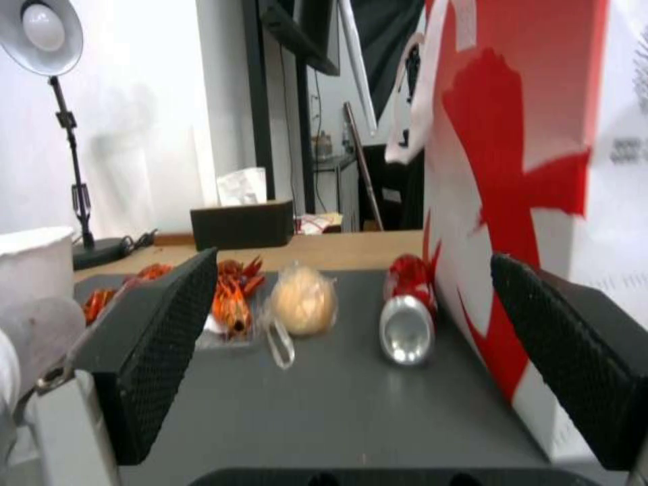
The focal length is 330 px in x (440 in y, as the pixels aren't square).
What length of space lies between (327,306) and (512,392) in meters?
0.213

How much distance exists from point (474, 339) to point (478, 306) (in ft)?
0.100

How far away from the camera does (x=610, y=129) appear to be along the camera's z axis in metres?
0.179

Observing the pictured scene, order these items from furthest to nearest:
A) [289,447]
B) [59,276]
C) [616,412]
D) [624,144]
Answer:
[59,276], [289,447], [624,144], [616,412]

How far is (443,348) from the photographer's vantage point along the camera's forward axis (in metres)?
0.347

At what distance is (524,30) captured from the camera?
0.208 meters

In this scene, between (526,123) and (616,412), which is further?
(526,123)

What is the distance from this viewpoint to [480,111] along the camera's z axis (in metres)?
0.261

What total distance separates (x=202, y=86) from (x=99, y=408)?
866 mm

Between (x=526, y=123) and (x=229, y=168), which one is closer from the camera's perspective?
(x=526, y=123)

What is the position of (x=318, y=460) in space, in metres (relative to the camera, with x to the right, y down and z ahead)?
(-0.005, 0.121, 0.240)

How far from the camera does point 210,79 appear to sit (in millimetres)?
859

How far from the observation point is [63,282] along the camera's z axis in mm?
544

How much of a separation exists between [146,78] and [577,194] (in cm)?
94.9

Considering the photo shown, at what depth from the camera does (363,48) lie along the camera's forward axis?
1234 millimetres

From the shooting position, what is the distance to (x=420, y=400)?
0.283 metres

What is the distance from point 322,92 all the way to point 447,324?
256.1 centimetres

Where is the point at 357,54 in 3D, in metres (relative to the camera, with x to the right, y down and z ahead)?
(0.121, -0.530, 1.228)

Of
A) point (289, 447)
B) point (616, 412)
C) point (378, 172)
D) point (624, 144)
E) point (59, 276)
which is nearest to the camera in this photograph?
point (616, 412)

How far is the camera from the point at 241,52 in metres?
1.005

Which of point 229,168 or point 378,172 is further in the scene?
point 378,172

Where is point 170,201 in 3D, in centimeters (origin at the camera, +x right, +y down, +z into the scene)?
(-41.7, -8.2, 88.0)

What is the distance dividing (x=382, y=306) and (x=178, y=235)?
64.7 cm
